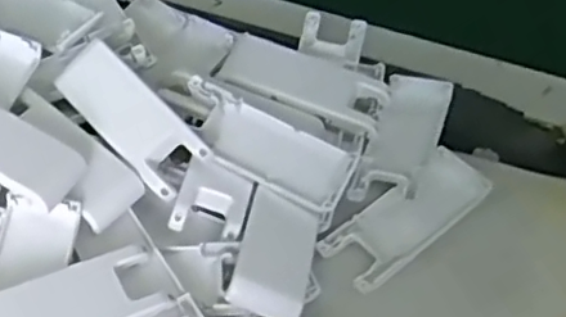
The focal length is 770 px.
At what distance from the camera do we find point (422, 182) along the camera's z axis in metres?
0.455

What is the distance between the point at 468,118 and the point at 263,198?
152mm

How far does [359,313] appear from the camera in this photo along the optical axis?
0.417 metres

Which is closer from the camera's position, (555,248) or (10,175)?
(10,175)

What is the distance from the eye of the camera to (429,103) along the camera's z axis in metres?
0.493

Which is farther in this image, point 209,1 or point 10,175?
point 209,1

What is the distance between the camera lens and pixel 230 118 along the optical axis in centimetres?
43.9

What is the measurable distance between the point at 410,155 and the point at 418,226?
0.049 metres

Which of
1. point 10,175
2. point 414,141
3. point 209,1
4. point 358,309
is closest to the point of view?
point 10,175

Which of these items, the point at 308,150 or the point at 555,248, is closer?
the point at 308,150

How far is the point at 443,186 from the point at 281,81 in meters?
0.113

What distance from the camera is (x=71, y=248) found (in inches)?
14.93

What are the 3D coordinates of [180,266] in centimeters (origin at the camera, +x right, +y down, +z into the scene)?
(-5.4, 5.8, 40.6)

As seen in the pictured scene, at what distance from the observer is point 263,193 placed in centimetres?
42.6

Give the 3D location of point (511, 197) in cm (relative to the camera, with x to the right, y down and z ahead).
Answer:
(13.7, 2.4, 49.0)

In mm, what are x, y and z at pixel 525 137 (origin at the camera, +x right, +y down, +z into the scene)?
(148, -12, 502)

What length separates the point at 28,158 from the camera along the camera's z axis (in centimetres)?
38.2

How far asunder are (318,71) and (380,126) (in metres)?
0.050

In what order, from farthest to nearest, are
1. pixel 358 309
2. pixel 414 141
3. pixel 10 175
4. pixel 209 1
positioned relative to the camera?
pixel 209 1
pixel 414 141
pixel 358 309
pixel 10 175

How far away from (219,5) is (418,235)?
0.734 feet

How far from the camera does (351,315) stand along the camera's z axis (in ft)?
1.364

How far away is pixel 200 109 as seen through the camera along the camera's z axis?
0.444m
